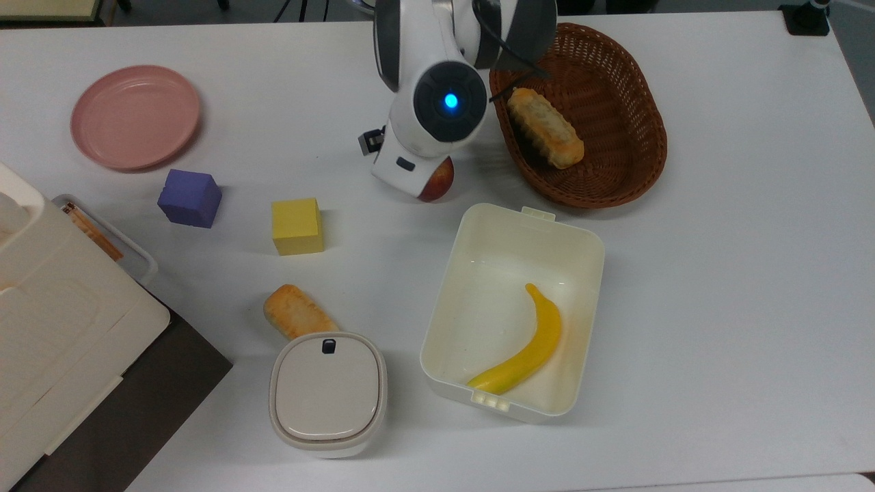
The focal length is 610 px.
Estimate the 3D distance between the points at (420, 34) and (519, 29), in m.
0.098
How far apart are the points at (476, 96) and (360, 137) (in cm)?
29.9
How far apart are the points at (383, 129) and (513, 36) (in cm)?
27.9
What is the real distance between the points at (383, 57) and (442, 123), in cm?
9.7
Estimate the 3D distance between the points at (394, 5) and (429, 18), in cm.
3.7
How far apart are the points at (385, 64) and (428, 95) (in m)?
0.076
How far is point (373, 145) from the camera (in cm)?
78.4
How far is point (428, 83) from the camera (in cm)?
54.3
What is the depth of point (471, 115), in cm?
55.7
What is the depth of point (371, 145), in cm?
78.4
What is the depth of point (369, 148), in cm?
78.9
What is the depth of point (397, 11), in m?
0.570
